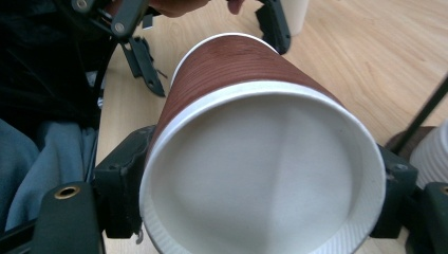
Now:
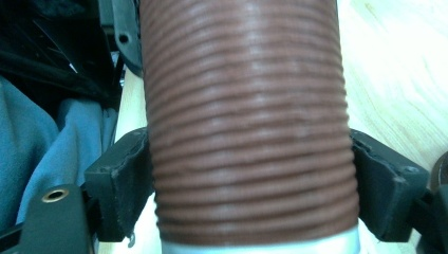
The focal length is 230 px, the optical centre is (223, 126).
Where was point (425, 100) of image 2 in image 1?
[369, 99]
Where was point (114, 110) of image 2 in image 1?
[93, 129]
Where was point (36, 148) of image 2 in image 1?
[18, 169]
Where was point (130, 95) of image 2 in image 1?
[109, 114]
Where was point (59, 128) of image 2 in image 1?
[39, 149]
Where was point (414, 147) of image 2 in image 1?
hidden
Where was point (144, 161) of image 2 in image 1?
on the gripper
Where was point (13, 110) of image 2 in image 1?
out of view
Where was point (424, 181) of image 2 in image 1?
on the gripper
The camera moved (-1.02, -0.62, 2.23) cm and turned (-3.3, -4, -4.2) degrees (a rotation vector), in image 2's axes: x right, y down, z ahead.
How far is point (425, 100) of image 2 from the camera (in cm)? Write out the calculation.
Same point in image 1: (369, 99)
Lens distortion: small
With the camera's turn undone = (369, 99) rotated by (3.3, 4, 4.2) degrees = (396, 96)
Shift in x = 396 - 425 = -29 px
Pixels from centre = 396 - 223 = 173 px
Depth = (focal length * move right - pixels from centre * move ahead) / shift = (230 * (-1.02) - 173 * 2.23) / (-29) = (-234.6 - 385.79) / (-29) = -620.39 / (-29) = 21.4 cm
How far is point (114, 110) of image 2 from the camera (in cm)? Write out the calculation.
Same point in image 1: (93, 129)
Lens distortion: small
With the camera's turn undone = (93, 129) rotated by (3.3, 4, 4.2) degrees = (114, 107)
Shift in y = 107 - 110 = -3 px, too small to triangulate
Estimated depth: about 31.5 cm
